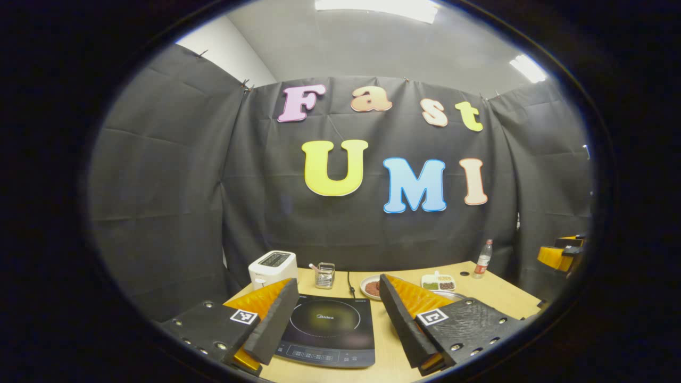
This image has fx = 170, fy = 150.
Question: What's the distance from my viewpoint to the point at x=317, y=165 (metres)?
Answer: ~0.862 metres

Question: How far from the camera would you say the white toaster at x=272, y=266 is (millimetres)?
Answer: ~532 millimetres

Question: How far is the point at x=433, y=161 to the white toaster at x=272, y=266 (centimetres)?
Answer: ~98.4 centimetres

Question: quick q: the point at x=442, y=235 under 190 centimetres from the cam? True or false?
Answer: True

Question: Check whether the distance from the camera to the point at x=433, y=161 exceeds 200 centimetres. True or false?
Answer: False

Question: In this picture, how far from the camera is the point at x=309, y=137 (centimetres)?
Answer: ~88.2 centimetres

